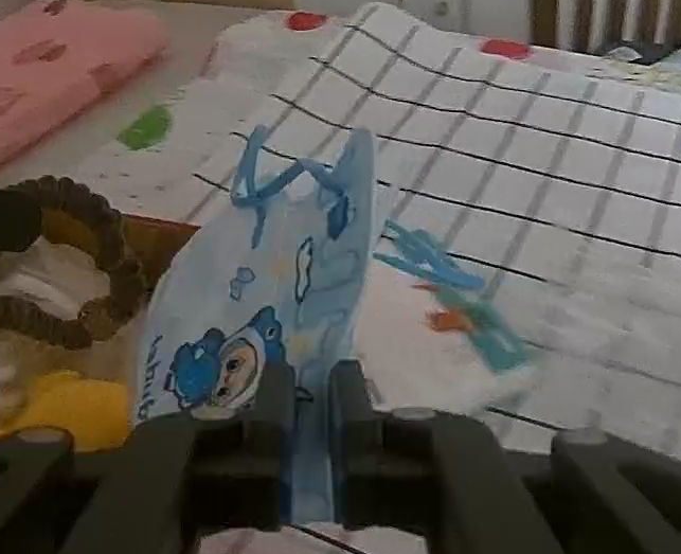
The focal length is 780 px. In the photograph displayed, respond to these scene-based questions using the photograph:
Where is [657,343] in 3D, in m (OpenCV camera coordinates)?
(0.161, 0.037, 0.381)

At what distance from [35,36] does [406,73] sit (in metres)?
0.360

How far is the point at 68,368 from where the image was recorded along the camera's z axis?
350 millimetres

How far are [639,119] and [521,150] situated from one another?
98 mm

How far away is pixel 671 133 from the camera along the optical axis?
1.689 feet

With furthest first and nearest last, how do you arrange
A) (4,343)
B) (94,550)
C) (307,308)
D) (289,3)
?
(289,3), (4,343), (307,308), (94,550)

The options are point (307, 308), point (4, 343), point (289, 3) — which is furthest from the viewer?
point (289, 3)

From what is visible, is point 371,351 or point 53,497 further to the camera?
point 371,351

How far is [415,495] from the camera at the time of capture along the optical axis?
96 mm

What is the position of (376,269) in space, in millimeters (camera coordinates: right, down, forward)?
(19, -4, 410)

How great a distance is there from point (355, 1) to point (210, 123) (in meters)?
0.373

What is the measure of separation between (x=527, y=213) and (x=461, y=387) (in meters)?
0.160

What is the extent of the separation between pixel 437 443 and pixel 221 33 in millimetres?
654

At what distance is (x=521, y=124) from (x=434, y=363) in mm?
244

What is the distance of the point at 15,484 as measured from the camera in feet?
0.253

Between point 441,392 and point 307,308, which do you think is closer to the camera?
point 307,308

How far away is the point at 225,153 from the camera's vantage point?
52.6cm

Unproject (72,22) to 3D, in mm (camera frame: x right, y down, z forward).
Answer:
(-251, -234, 682)

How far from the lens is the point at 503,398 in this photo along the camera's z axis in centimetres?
36.7

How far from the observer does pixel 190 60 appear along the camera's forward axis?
655 mm

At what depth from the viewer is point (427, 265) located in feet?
1.348

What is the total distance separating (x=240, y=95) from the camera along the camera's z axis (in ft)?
1.963

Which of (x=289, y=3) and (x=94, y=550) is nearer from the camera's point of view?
(x=94, y=550)
